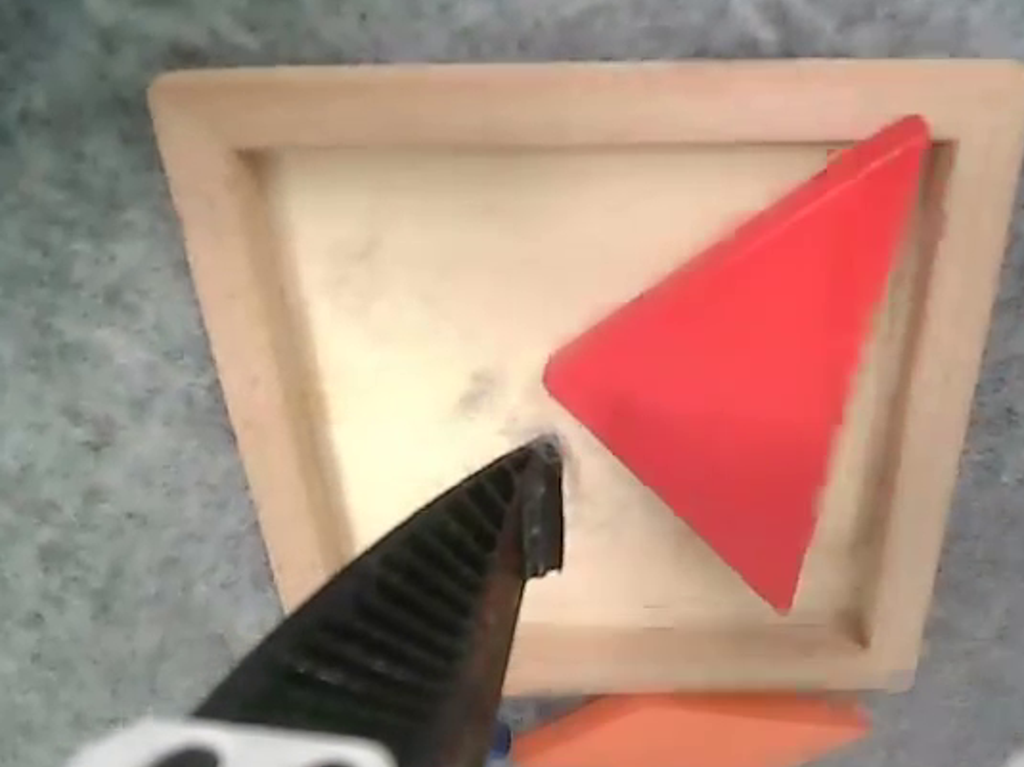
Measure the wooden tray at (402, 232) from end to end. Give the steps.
Actual span ≈ 12.5 cm
Edge pixels: (222, 382), (974, 373)
Span in pixels = sqrt((974 - 222)^2 + (382 - 373)^2) = 752 px
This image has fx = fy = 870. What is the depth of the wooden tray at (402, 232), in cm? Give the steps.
Distance = focal length * actual span / span in pixels = 870 * 12.5 / 752 = 14.5 cm
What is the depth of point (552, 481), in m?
0.12
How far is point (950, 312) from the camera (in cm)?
14.0
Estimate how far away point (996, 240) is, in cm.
13.5
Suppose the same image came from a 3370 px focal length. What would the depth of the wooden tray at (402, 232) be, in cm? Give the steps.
Distance = focal length * actual span / span in pixels = 3370 * 12.5 / 752 = 56.0 cm
